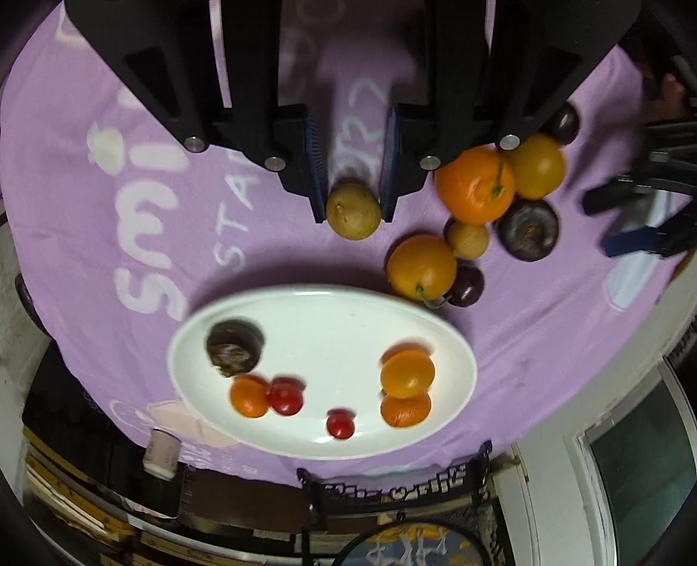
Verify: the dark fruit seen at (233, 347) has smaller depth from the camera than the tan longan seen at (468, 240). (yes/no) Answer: No.
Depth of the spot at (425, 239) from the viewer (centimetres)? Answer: ~13.6 cm.
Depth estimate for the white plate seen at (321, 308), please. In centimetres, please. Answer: ~17.2 cm.
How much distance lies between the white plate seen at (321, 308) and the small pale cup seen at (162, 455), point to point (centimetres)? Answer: ~44.7 cm.
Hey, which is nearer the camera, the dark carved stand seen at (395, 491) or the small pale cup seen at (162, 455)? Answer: The small pale cup.
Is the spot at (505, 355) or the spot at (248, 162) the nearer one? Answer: The spot at (248, 162).
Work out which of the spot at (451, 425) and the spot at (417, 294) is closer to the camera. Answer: The spot at (417, 294).
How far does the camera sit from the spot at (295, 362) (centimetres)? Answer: ~20.4 cm.
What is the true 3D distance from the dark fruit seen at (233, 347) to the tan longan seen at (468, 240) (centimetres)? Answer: ~15.6 cm.
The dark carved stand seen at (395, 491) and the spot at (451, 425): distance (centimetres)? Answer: ~26.9 cm.
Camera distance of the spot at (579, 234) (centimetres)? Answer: ~14.8 cm.
